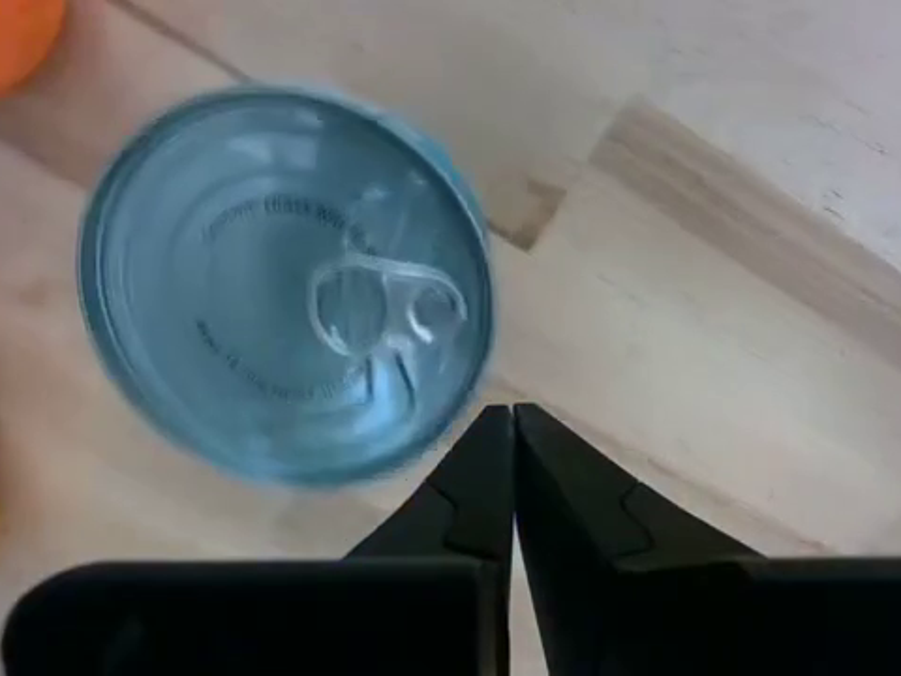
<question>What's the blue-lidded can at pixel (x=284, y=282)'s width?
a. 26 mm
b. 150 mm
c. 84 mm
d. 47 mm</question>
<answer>c</answer>
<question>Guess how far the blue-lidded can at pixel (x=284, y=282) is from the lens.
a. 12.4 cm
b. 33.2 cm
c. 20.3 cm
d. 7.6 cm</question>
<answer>a</answer>
